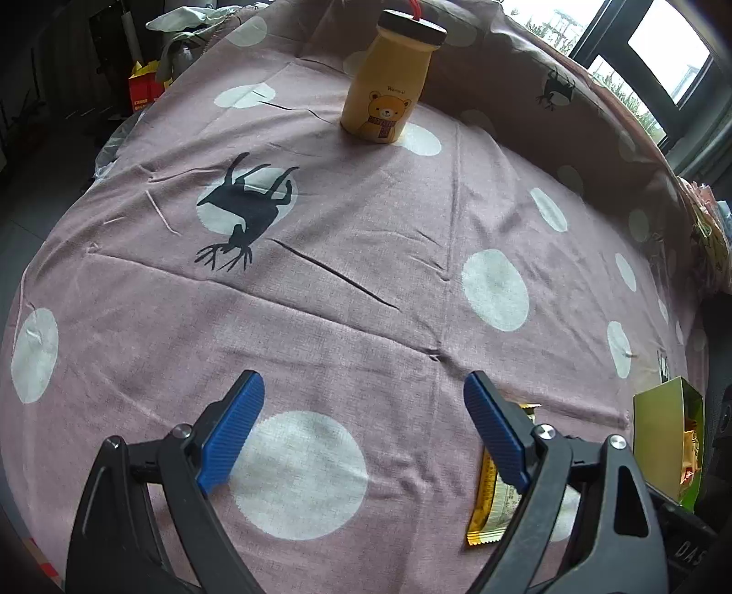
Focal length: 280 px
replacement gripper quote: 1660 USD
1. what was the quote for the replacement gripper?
1660 USD
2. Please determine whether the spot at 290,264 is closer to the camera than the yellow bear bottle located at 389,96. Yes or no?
Yes
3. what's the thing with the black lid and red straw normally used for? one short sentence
It's used for holding and sipping drinks.
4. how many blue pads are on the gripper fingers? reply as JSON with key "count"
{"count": 2}
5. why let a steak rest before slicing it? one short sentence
Resting helps the meat keep its juices when it's cut.
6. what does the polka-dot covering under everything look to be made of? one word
Fabric
